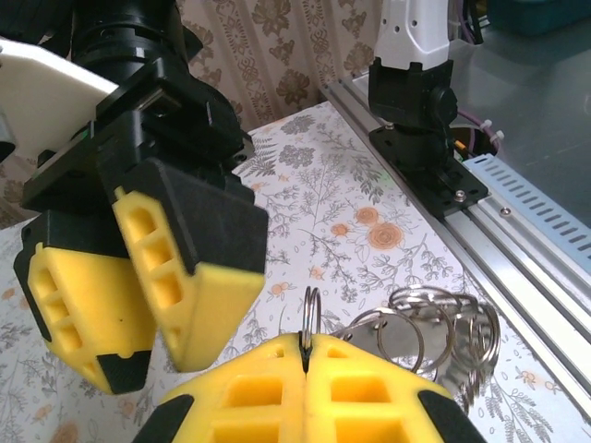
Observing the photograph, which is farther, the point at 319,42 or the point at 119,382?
the point at 319,42

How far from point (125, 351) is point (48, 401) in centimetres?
35.0

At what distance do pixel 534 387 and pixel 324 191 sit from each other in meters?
0.318

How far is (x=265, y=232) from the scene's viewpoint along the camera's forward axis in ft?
0.490

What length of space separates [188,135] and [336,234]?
1.055ft

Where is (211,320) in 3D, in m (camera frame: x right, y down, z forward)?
(-0.028, 0.032, 0.118)

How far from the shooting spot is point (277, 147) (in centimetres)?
60.8

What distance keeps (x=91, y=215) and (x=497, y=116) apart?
21.32 inches

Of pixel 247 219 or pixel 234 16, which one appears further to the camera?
pixel 234 16

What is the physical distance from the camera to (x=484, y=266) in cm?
36.4

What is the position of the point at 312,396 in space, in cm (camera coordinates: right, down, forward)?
(0.2, 3.1, 6.4)

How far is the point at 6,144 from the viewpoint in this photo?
0.115 meters

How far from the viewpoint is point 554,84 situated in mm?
530

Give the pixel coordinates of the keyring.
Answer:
(309, 313)

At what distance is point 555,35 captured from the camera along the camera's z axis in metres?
0.621

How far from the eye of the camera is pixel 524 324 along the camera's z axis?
0.315m

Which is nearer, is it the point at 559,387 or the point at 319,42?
the point at 559,387

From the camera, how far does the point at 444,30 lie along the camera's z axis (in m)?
0.356
